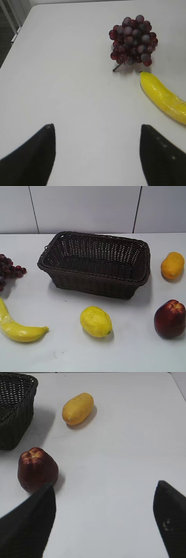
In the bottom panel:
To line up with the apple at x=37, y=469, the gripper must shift left.
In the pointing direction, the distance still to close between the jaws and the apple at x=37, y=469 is 0.192 metres.
